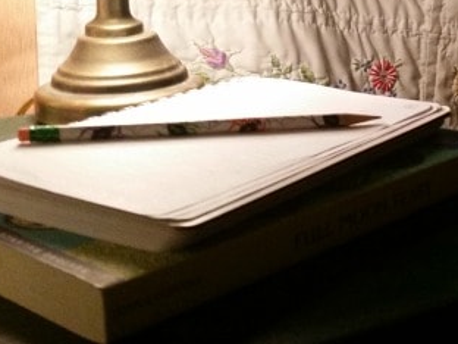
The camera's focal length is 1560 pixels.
- Quick question, how long is the pencil? Give it in meters.
- 0.172m
- For my depth test, please say which of the brass lamp base and the open notebook is the farther object.
- the brass lamp base
- The pencil: how wide? Give it in meters.
- 0.006m
- Please compute the straight-line distance between the open notebook near column 185, row 165 and the book spine near column 294, row 240. Give it in meters.
- 0.060m
